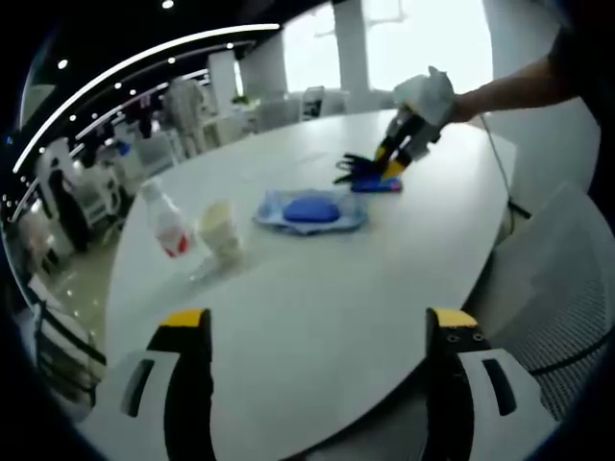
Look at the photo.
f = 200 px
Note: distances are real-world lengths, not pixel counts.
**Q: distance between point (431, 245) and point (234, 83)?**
about 5602 mm

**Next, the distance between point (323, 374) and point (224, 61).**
about 5897 mm

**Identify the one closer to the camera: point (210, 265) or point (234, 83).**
point (210, 265)

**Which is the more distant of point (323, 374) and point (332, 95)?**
point (332, 95)

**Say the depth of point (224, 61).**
about 3494 mm

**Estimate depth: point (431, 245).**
about 305 mm

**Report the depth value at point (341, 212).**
about 383 mm

